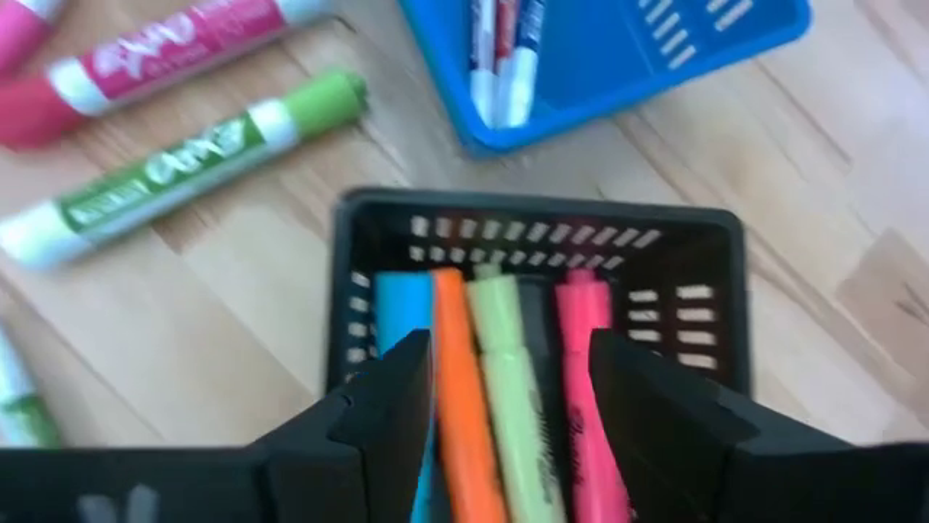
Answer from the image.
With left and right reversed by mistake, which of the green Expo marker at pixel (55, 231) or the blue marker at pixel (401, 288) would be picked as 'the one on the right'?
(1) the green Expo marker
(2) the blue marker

1

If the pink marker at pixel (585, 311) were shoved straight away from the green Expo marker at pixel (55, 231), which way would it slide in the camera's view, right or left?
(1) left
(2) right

2

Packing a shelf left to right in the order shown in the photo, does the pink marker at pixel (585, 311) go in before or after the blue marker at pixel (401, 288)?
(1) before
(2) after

2

